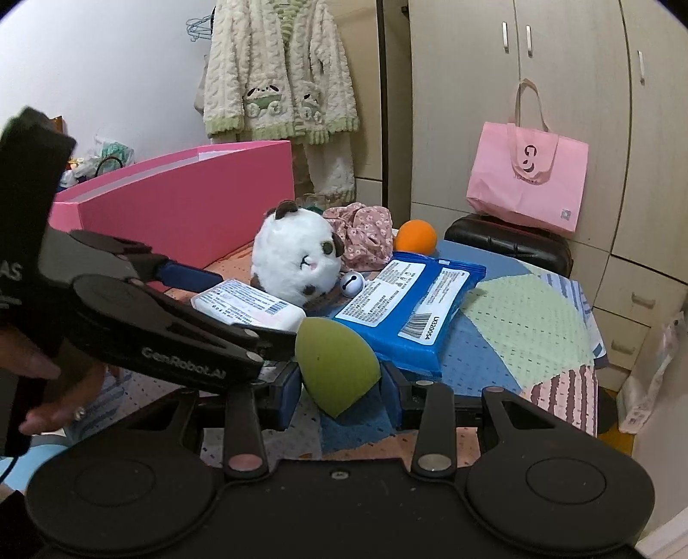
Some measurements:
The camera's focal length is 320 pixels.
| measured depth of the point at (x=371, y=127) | 1.117 metres |
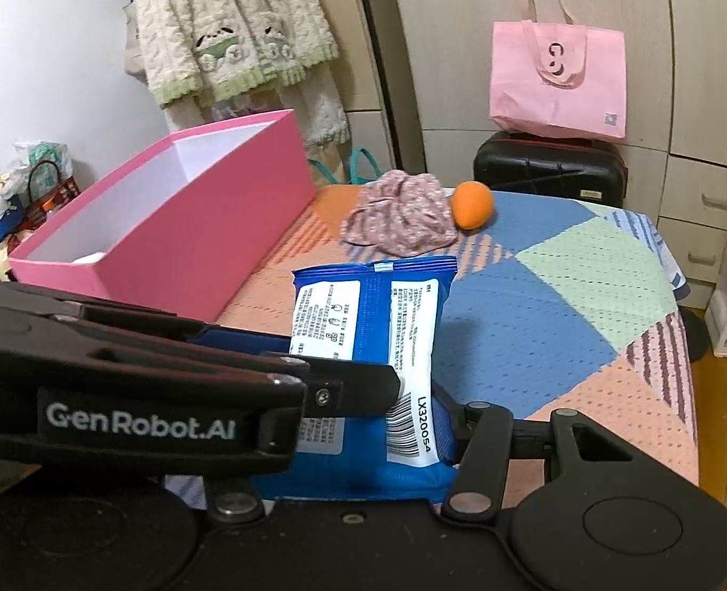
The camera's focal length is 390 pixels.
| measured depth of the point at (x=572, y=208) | 0.352 metres |
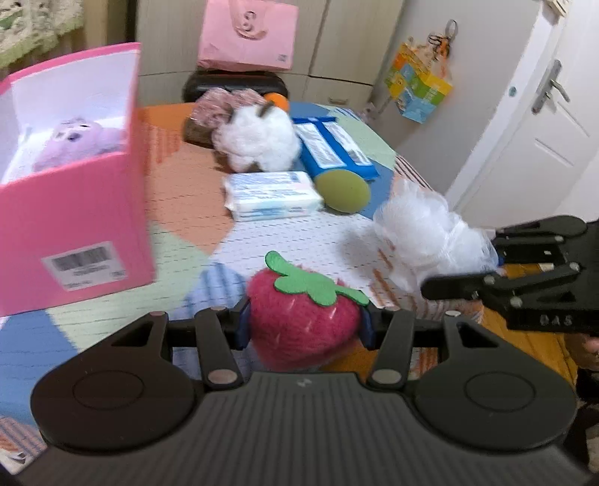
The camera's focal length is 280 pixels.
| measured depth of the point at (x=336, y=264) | 0.230 metres |
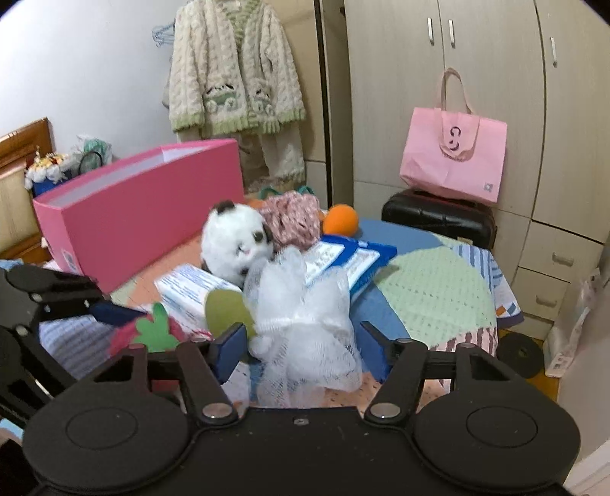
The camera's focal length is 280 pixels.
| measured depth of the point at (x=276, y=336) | 0.129 metres |
